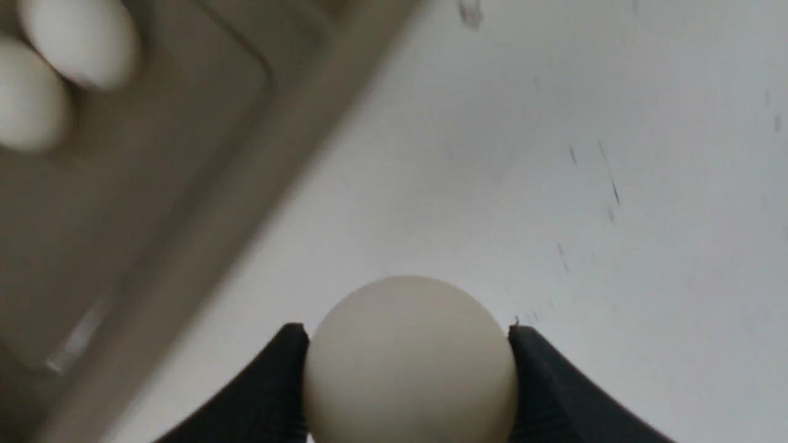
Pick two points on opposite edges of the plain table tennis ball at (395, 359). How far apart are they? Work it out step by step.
Real size: about 3.7 cm
Opposite edges: (306, 359), (513, 359)
Size in the image = 513 - 306 = 207 px
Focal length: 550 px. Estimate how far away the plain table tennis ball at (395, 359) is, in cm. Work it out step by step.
Depth = focal length * real size / size in the image = 550 * 3.7 / 207 = 9.8 cm
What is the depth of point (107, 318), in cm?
24.7
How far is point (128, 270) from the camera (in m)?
0.249
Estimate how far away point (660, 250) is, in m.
0.245
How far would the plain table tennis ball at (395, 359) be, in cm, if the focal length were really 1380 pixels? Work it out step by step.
Depth = focal length * real size / size in the image = 1380 * 3.7 / 207 = 24.7 cm
